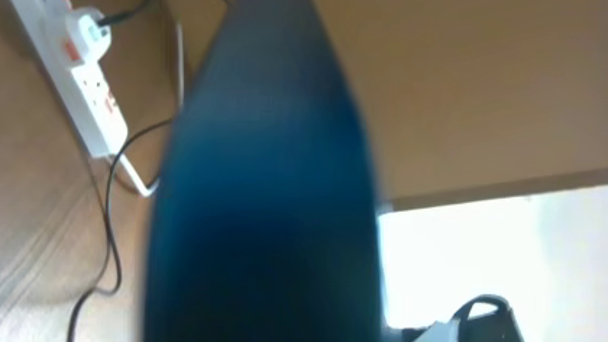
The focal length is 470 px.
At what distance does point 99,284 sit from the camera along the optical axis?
0.47 meters

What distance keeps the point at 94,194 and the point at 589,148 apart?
887 mm

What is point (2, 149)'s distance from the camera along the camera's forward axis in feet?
1.21

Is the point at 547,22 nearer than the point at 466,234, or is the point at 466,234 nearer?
the point at 547,22

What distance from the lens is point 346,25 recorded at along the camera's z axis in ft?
2.67

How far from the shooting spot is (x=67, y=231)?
1.419 ft

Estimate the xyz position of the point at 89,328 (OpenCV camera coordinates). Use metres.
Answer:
(-0.206, 0.150, 0.439)

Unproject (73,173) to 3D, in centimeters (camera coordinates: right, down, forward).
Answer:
(-23.2, 0.2, 45.6)

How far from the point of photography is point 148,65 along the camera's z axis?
68.3cm

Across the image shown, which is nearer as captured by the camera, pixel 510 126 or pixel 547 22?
pixel 547 22

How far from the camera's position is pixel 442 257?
10.094 feet

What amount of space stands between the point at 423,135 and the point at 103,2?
0.62 meters

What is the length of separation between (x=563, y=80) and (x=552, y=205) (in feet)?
7.87

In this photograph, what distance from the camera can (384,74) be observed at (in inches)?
33.88

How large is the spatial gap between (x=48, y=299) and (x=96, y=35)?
24.6cm

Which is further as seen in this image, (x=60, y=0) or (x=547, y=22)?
(x=547, y=22)

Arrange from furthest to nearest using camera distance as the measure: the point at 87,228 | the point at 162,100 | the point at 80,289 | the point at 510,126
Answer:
the point at 510,126 > the point at 162,100 > the point at 87,228 > the point at 80,289

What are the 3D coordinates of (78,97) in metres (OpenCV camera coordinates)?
(-0.228, -0.074, 0.458)

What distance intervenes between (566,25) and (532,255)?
2.70 metres

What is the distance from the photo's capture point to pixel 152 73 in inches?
27.41

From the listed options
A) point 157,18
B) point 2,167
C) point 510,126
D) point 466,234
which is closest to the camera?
point 2,167

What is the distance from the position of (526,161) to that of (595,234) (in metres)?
2.55

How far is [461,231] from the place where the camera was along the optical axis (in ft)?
9.96
